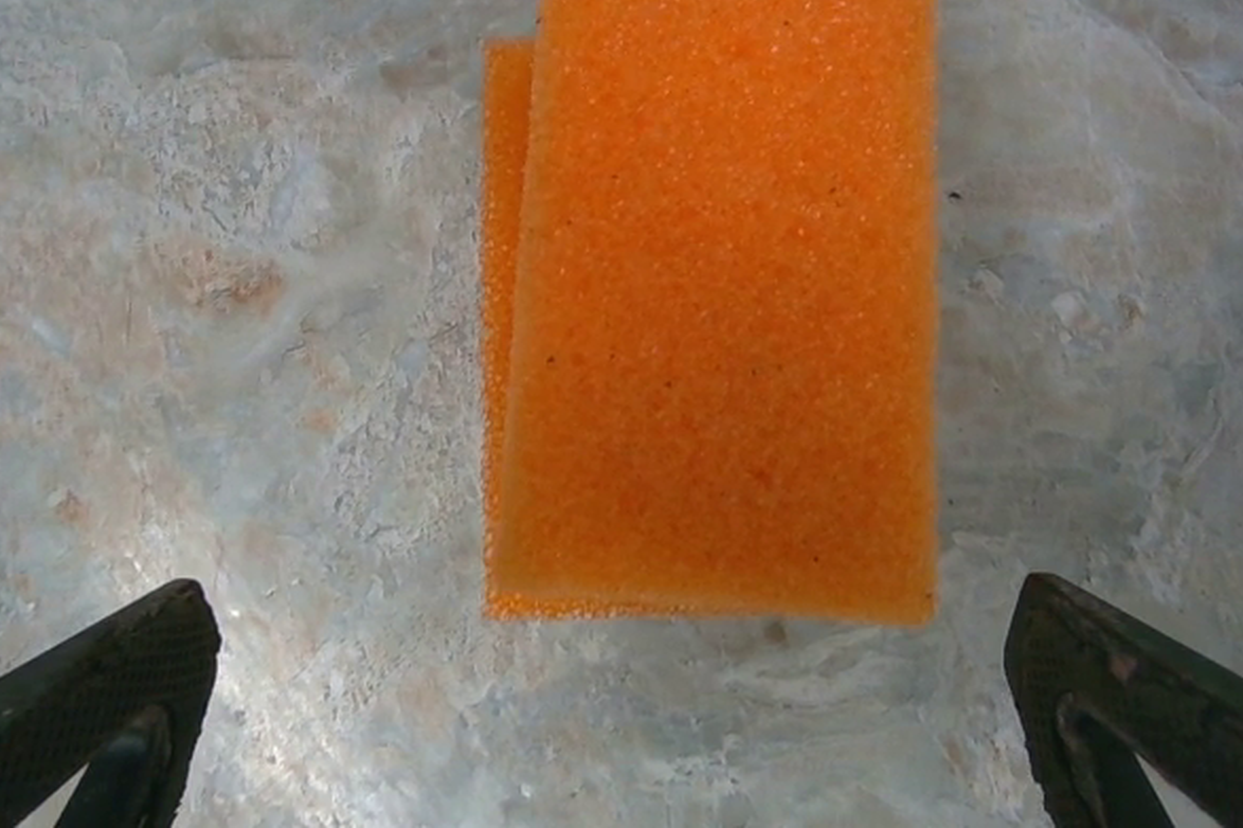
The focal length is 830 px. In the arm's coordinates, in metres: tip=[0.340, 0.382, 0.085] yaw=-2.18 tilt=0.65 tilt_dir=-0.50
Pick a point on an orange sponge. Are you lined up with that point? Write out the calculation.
Orange sponge: at (716, 437)
Where the gripper would land if lowered vertically: (629, 587)
Error right in the picture ≈ 0.014 m
Error up in the picture ≈ 0.023 m
Picture right, in the arm's axes = (cos(yaw), sin(yaw)) = (cos(-2.18), sin(-2.18)) = (-0.572, -0.820)
Picture up, in the arm's axes = (-sin(yaw), cos(yaw)) = (0.820, -0.572)
Move = error right × picture right + error up × picture up = 0.014 × (-0.572, -0.820) + 0.023 × (0.820, -0.572) = (0.011, -0.025) m
Goal = tip + move = (0.340, 0.382) + (0.011, -0.025) = (0.351, 0.357) m
Length of the move = √(0.011² + (-0.025)²) = 0.027 m
Lined up (within 0.02 m)? 0.027 ≥ 0.02, so no
